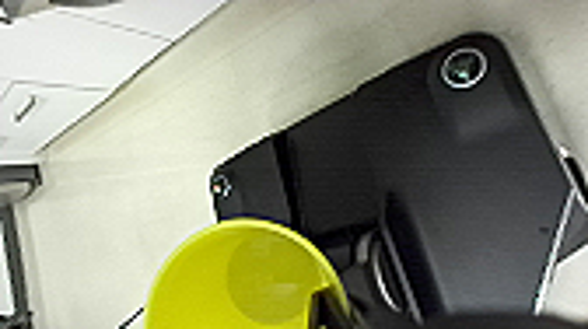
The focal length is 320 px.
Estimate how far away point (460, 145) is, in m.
0.451
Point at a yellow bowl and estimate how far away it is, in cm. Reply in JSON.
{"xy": [243, 274], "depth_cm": 17.8}
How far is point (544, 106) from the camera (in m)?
0.615
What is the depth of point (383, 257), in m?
0.444
